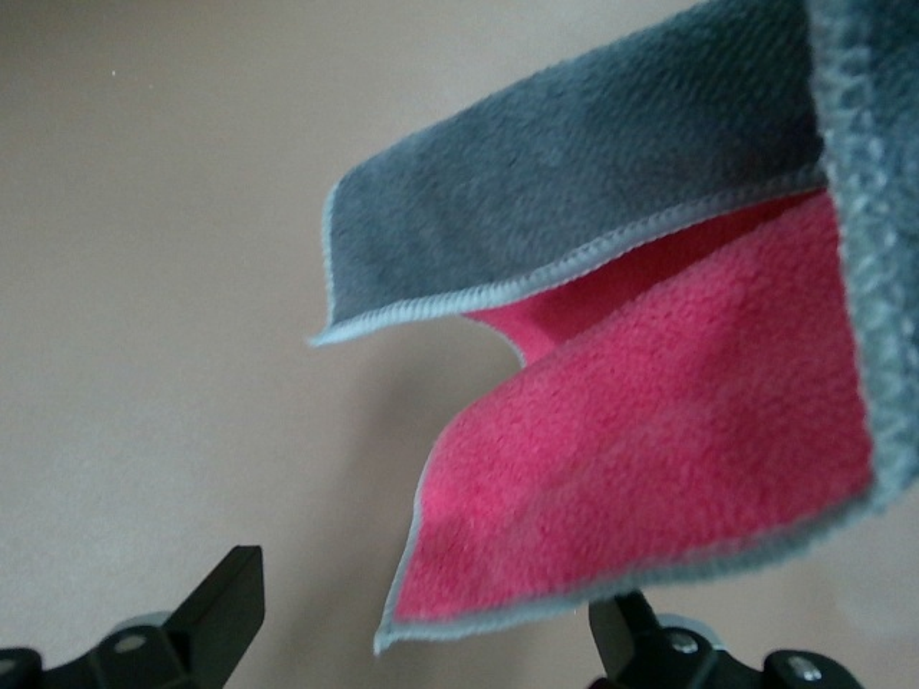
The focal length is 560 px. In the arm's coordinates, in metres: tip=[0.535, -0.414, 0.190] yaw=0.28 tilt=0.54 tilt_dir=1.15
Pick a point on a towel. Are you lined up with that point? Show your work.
Towel: at (662, 139)
Spot straight below the gripper: (400, 557)
Gap right in the picture ≈ 0.026 m
Gap up in the picture ≈ 0.089 m
Picture right, in the arm's axes = (cos(yaw), sin(yaw)) = (cos(0.28), sin(0.28)) = (0.961, 0.276)
Picture up, in the arm's axes = (-sin(yaw), cos(yaw)) = (-0.276, 0.961)
Move = gap right * picture right + gap up * picture up = 0.026 * (0.961, 0.276) + 0.089 * (-0.276, 0.961) = (0.000, 0.093) m
Target = tip + move = (0.535, -0.414) + (0.000, 0.093) = (0.535, -0.321) m
Length of the move = sqrt(0.000^2 + 0.093^2) = 0.093 m
Lined up (within 0.02 m)? 0.093 >= 0.02, so no
